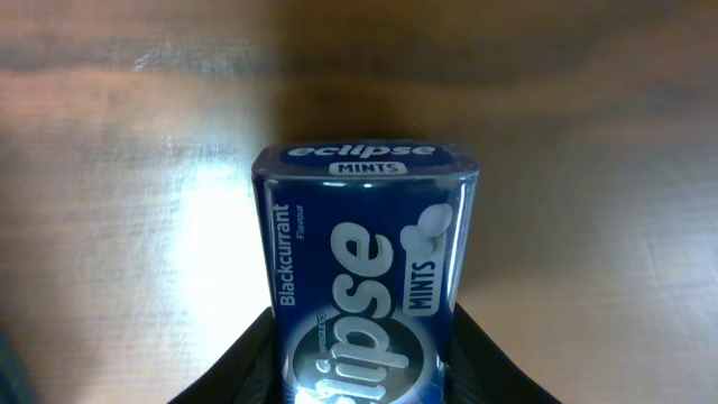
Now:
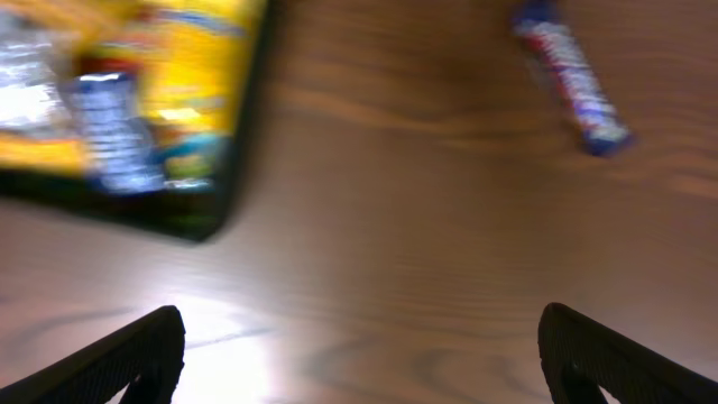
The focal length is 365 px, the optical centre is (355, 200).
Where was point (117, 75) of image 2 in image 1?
out of view
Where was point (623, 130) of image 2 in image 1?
out of view
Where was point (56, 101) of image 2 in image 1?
out of view
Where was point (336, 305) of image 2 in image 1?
out of view
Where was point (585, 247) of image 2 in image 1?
out of view
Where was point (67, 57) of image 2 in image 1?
out of view
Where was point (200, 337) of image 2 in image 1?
out of view
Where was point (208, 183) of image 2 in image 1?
out of view
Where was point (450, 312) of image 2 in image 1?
out of view
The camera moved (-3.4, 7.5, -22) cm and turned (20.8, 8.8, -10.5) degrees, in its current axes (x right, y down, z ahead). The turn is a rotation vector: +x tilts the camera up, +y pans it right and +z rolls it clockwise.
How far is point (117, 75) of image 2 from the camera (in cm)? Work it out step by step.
Match in image 1: out of view, so can't triangulate
Depth by eye ~ 23.0 cm
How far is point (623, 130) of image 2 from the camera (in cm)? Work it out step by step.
Match in image 1: out of view, so can't triangulate
Depth by eye ~ 33.2 cm
